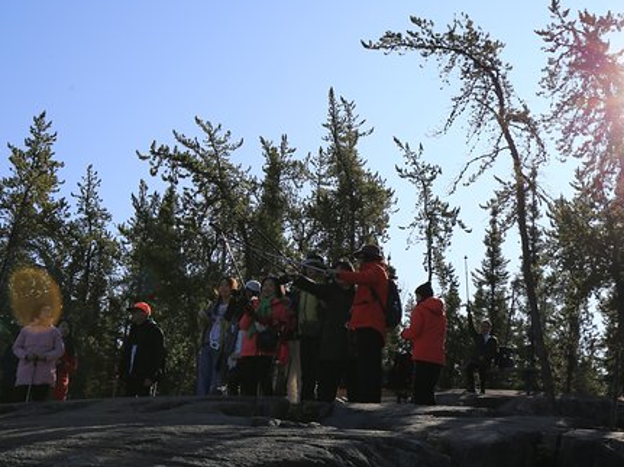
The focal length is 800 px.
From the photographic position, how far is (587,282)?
103 ft

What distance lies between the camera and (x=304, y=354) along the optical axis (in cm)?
1081

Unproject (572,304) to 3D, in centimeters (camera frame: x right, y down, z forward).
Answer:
(1265, 344, 3892)

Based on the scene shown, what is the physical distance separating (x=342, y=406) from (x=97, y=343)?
115ft

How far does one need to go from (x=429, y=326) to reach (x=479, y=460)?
12.0 ft

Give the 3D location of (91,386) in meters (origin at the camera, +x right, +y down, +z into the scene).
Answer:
(-12.22, 8.52, 44.93)

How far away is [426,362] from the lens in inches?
412

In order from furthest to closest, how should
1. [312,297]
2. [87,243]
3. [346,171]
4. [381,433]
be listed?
[87,243] > [346,171] > [312,297] > [381,433]

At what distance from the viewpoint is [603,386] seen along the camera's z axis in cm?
6473

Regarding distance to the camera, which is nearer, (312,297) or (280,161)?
(312,297)

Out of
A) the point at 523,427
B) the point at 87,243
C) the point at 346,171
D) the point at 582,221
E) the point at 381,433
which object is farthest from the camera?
the point at 87,243

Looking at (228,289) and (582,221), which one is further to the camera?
(582,221)

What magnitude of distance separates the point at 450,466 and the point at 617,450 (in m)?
1.93

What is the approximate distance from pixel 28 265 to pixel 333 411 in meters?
32.8

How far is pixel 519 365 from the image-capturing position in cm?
5407

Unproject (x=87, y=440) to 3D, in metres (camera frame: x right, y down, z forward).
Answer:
(-1.50, 1.38, 5.42)

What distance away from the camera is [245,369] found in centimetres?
1104

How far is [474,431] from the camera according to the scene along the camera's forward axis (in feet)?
23.8

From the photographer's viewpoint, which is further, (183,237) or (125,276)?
(125,276)

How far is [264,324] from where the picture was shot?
35.7 feet

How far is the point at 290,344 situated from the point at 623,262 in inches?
940

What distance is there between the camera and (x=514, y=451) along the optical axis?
7104 millimetres

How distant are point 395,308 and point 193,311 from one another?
24.3 metres
